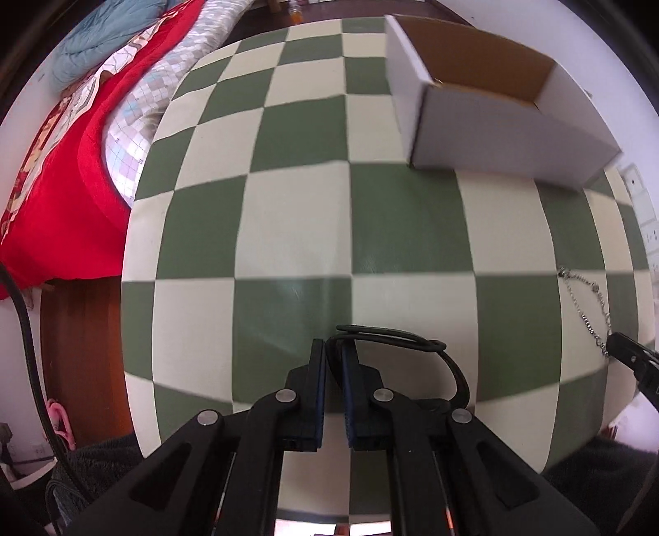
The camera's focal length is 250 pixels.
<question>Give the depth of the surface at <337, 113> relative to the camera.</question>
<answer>0.172 m</answer>
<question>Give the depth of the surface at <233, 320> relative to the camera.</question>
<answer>0.148 m</answer>
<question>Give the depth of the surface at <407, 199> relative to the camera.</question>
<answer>0.150 m</answer>
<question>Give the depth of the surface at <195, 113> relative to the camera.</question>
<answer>0.199 m</answer>
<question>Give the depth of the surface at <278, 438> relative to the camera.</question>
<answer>0.061 m</answer>
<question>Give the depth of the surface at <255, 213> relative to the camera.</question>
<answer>0.161 m</answer>
